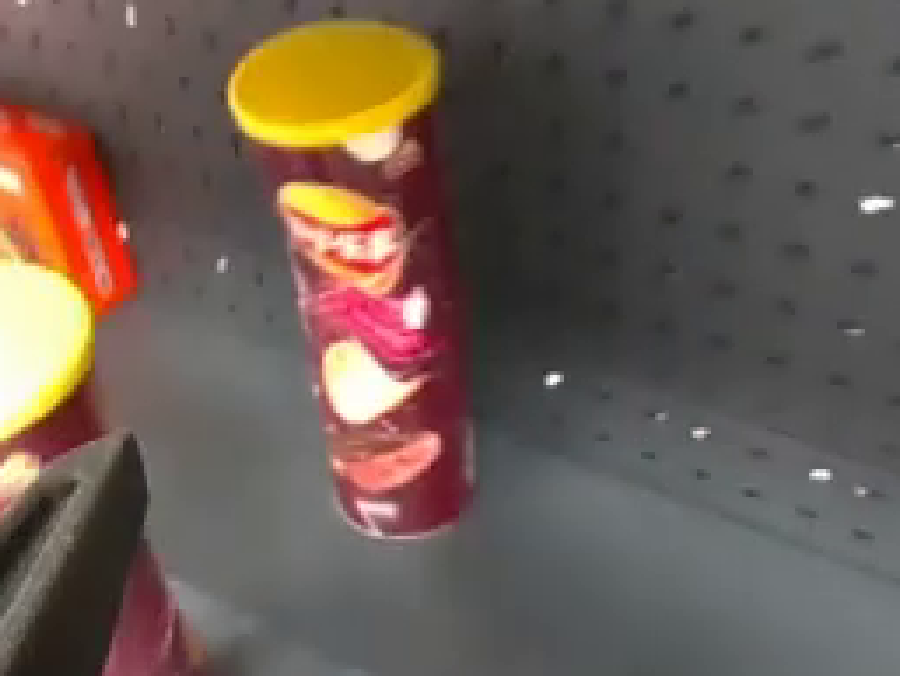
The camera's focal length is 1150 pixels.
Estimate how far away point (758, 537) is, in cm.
52.5
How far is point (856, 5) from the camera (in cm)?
34.3
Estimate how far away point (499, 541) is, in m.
0.534
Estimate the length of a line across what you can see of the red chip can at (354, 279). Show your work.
True size ~ 22.2 cm
Endpoints: (328, 21), (381, 537)
Apparent size = sqrt((381 - 328)**2 + (537 - 21)**2) = 519 px
